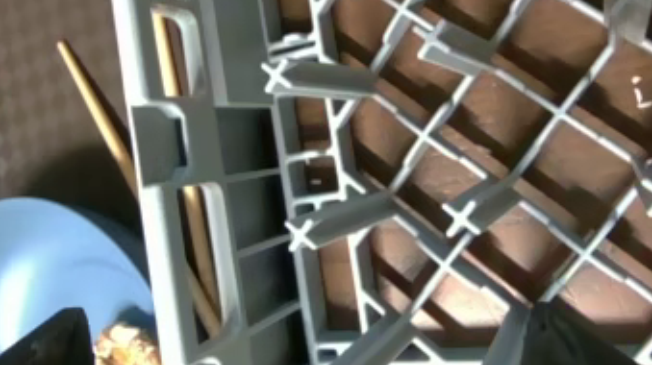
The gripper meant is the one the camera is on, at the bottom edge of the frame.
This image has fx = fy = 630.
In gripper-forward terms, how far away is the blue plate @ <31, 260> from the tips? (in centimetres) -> 22.6 centimetres
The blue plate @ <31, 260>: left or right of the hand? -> left
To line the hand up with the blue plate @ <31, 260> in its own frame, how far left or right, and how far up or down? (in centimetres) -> 16.6 centimetres left and 15.0 centimetres down
